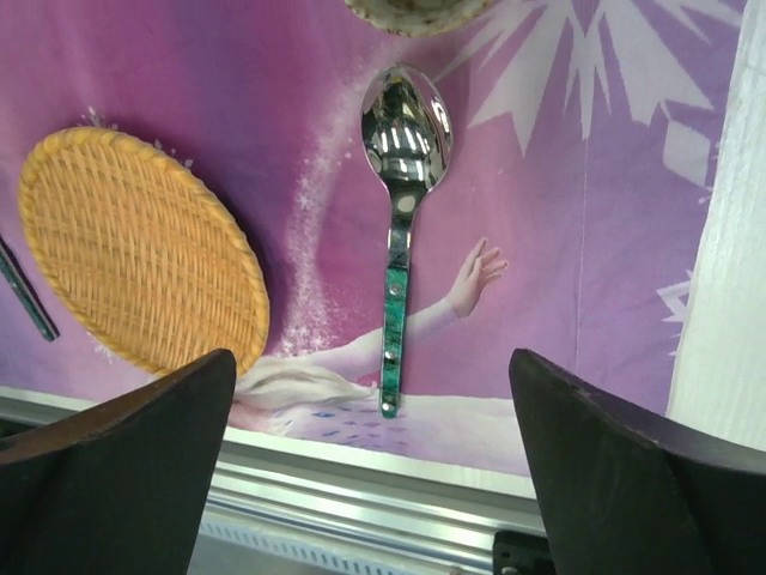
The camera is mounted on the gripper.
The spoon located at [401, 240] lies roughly 10 cm from the fingertips.
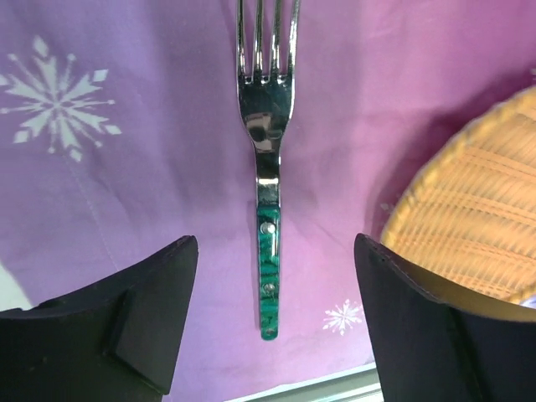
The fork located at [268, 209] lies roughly 2 cm from the fingertips.
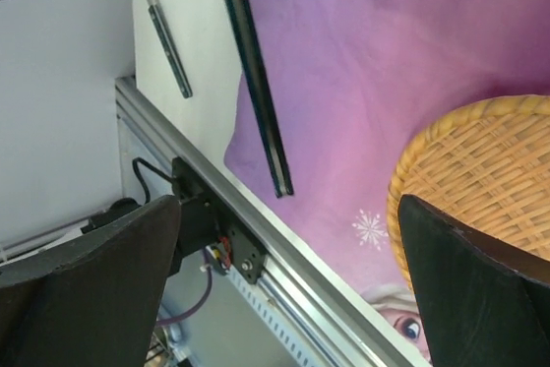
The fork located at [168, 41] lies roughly 37 cm from the fingertips.
